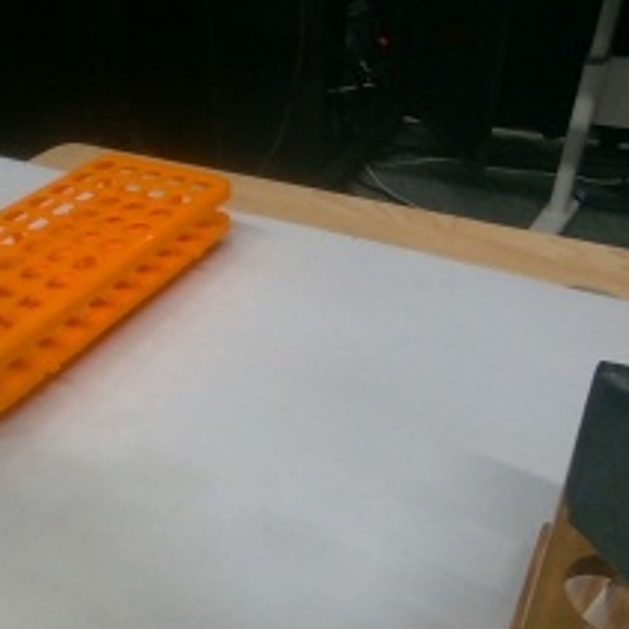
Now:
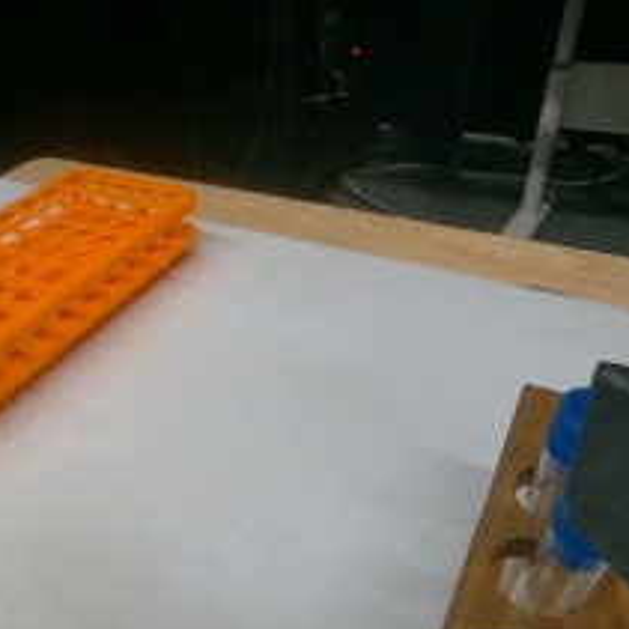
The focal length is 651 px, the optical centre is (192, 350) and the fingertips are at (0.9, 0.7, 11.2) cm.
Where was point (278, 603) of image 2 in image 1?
[318, 609]
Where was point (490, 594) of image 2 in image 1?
[566, 615]
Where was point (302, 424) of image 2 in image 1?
[340, 423]
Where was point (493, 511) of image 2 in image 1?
[565, 525]
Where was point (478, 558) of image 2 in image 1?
[550, 576]
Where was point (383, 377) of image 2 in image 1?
[424, 376]
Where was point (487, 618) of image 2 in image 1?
out of view
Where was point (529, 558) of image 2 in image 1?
[608, 578]
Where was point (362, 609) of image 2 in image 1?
[407, 618]
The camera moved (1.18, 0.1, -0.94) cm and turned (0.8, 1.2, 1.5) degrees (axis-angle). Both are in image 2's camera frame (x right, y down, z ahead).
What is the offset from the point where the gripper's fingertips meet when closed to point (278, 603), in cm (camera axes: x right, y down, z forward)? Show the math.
In image 1: (318, 609)
Lens distortion: small
With the camera's turn undone = (318, 609) rotated by (-0.8, -1.2, -1.5) degrees = (311, 615)
Shift in x = 311 − 278 = 33 px
Pixels from centre = 311 − 192 = 119 px
Depth = (focal length × move right − pixels from centre × move ahead) ÷ shift = (651 × 1.18 − 119 × (-0.94)) ÷ 33 = (768.18 − (-111.86)) ÷ 33 = 880.04 ÷ 33 = 26.7 cm
Right of the camera = (x − centre x) × depth ÷ focal length = (278 − 192) × 26.7 ÷ 651 = 3.5 cm
Down from the camera = (y − centre y) × depth ÷ focal length = (603 − 350) × 26.7 ÷ 651 = 10.4 cm
Offset = (right, down, depth) − fingertips = (3.5, 10.4, 26.7) − (0.9, 0.7, 11.2) = (2.6, 9.7, 15.5) cm
Between the fingers? no
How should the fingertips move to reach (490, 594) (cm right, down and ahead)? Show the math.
In image 1: (566, 615)
Lens distortion: small
With the camera's turn undone = (566, 615) rotated by (-0.8, -1.2, -1.5) degrees = (557, 613)
Shift in x = 557 − 490 = 67 px
Pixels from centre = 557 − 192 = 365 px
Depth = (focal length × move right − pixels from centre × move ahead) ÷ shift = (651 × 1.18 − 365 × (-0.94)) ÷ 67 = (768.18 − (-343.1)) ÷ 67 = 1111.28 ÷ 67 = 16.6 cm
Right of the camera = (x − centre x) × depth ÷ focal length = (490 − 192) × 16.6 ÷ 651 = 7.6 cm
Down from the camera = (y − centre y) × depth ÷ focal length = (594 − 350) × 16.6 ÷ 651 = 6.2 cm
Offset = (right, down, depth) − fingertips = (7.6, 6.2, 16.6) − (0.9, 0.7, 11.2) = (6.7, 5.5, 5.4) cm
Between the fingers? no
